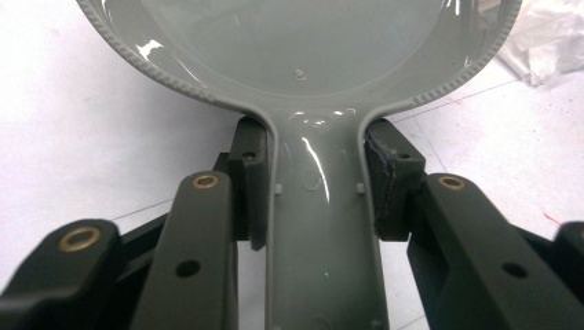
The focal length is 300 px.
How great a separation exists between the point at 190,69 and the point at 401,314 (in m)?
0.14

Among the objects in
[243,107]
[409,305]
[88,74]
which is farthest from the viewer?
[88,74]

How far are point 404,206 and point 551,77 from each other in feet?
0.61

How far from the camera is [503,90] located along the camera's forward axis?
0.608 feet

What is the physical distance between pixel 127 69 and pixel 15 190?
0.266ft

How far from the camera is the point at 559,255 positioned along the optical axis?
0.211ft

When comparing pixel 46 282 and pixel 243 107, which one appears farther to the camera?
pixel 243 107

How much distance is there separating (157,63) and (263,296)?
0.10 metres

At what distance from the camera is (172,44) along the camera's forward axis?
11.8 centimetres

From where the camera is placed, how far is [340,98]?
0.12 m

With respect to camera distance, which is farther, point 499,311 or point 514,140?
point 514,140

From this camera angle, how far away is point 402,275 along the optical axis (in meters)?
0.14

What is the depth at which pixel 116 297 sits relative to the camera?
61 mm

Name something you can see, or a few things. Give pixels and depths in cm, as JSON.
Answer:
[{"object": "grey dustpan", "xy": [296, 47], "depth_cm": 12.8}]

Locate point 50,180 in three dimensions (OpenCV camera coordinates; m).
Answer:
(-0.116, 0.007, 0.142)

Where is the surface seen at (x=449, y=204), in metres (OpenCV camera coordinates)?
(0.037, 0.009, 0.070)

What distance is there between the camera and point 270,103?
0.367ft

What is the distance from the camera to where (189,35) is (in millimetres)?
123
